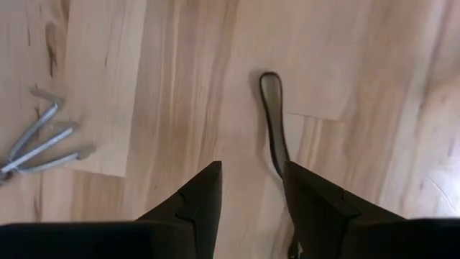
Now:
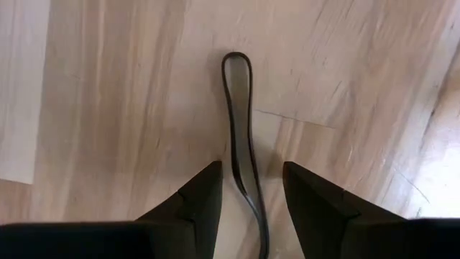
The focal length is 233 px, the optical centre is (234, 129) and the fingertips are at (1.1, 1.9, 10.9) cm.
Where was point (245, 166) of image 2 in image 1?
[281, 157]
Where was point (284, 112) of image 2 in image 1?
[306, 112]
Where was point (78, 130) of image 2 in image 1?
[157, 135]
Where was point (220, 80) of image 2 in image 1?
[258, 93]
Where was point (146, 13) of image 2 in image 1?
[205, 48]
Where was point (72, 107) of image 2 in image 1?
[154, 118]
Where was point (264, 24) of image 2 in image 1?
[288, 50]
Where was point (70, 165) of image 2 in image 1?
[151, 162]
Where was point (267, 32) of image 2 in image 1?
[291, 54]
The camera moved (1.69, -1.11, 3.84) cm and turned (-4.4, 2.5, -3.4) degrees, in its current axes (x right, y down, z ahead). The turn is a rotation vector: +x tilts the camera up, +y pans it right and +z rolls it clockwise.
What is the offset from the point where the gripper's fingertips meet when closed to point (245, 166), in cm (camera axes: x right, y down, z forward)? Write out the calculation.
Match in image 1: (281, 157)
Lens distortion: small
Without the rotation = (281, 157) rotated by (4.4, -2.5, 3.4) degrees = (269, 141)
Parallax in y = 141 - 166 = -25 px
Pixels from centre = 141 - 129 = 12 px
Depth = (focal length * move down - pixels from centre * move ahead) / parallax = (233 * (-1.11) - 12 * 3.84) / (-25) = (-258.63 - 46.08) / (-25) = -304.71 / (-25) = 12.2 cm
Right of the camera = (x - centre x) * depth / focal length = (245 - 234) * 12.2 / 233 = 0.6 cm
Down from the camera = (y - centre y) * depth / focal length = (166 - 129) * 12.2 / 233 = 1.9 cm
From the fingertips = (right, down, depth) - fingertips = (0.6, 1.9, 12.2) - (1.1, 1.9, 10.9) = (-0.5, 0.0, 1.3) cm
Is that point where the fingertips would close? maybe
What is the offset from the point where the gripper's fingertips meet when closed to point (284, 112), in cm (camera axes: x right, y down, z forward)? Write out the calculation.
Match in image 1: (306, 112)
Lens distortion: small
Without the rotation = (306, 112) rotated by (4.4, -2.5, 3.4) degrees = (297, 98)
Parallax in y = 98 - 112 = -14 px
Pixels from centre = 98 - 129 = -31 px
Depth = (focal length * move down - pixels from centre * move ahead) / parallax = (233 * (-1.11) - (-31) * 3.84) / (-14) = (-258.63 - (-119.04)) / (-14) = -139.59 / (-14) = 10.0 cm
Right of the camera = (x - centre x) * depth / focal length = (284 - 234) * 10.0 / 233 = 2.1 cm
Down from the camera = (y - centre y) * depth / focal length = (112 - 129) * 10.0 / 233 = -0.7 cm
From the fingertips = (right, down, depth) - fingertips = (2.1, -0.7, 10.0) - (1.1, 1.9, 10.9) = (1.0, -2.6, -0.9) cm
Is that point where the fingertips would close? no
